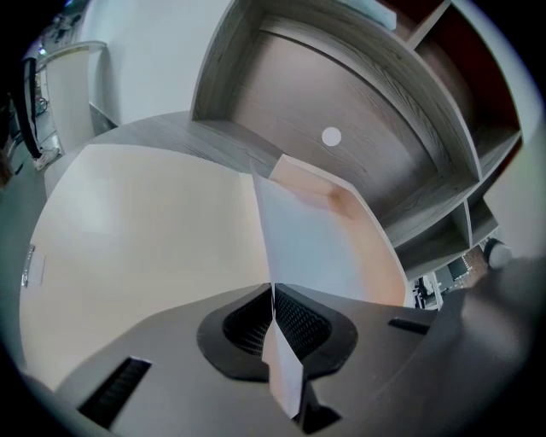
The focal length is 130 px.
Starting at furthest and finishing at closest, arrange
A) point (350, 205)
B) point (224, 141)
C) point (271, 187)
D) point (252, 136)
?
point (252, 136), point (350, 205), point (224, 141), point (271, 187)

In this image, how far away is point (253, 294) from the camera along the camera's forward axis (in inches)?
3.42

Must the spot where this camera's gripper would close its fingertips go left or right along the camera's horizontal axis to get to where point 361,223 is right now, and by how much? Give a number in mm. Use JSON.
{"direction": "right", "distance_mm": 189}

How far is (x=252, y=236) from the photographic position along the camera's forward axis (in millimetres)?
149

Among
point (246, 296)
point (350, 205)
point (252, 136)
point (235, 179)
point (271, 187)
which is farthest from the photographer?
point (252, 136)

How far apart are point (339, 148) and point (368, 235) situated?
0.237 meters

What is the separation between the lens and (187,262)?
98 mm

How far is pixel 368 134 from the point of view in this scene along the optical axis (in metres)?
0.245

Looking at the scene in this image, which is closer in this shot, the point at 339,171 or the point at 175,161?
the point at 175,161

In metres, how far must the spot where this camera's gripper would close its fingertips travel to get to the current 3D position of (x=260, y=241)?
0.055

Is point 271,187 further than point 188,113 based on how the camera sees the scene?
No

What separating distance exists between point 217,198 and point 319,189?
0.657 feet

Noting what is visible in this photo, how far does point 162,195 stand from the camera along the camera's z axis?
0.110 meters

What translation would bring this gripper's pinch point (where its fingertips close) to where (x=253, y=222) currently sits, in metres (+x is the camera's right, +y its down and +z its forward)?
(-0.032, -0.050, 0.051)

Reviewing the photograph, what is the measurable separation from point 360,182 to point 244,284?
1.307 feet

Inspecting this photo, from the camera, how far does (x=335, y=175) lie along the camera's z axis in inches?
13.68

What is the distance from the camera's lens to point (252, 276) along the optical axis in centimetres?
12.8

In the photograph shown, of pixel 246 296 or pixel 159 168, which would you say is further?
pixel 159 168

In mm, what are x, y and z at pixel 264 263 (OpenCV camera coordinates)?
(-9, 51, 144)

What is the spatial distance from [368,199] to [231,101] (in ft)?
1.660

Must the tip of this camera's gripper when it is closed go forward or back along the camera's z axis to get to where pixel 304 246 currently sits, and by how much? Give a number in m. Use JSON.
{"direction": "forward", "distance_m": 0.063}

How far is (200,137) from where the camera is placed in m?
0.214

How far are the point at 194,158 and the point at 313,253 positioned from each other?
21.6 centimetres

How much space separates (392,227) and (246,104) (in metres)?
0.555

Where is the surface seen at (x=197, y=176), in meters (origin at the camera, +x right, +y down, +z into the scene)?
(-0.096, -0.056, 0.147)

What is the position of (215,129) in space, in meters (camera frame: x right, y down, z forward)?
(-0.137, -0.217, 0.258)

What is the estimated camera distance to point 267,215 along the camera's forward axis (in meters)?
0.175
